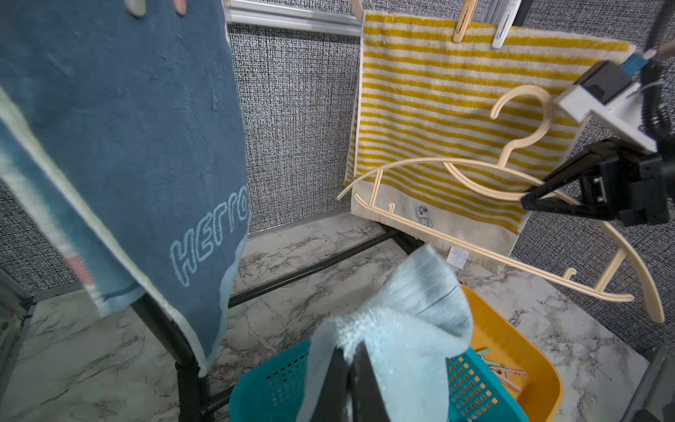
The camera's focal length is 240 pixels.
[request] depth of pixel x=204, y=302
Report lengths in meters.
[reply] 0.248 m
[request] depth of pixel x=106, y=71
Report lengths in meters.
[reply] 0.135 m
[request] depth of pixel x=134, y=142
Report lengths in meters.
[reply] 0.156 m
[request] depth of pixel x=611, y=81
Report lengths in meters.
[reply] 0.220 m
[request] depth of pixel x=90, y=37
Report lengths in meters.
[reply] 0.125 m
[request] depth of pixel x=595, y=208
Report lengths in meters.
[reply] 0.249 m
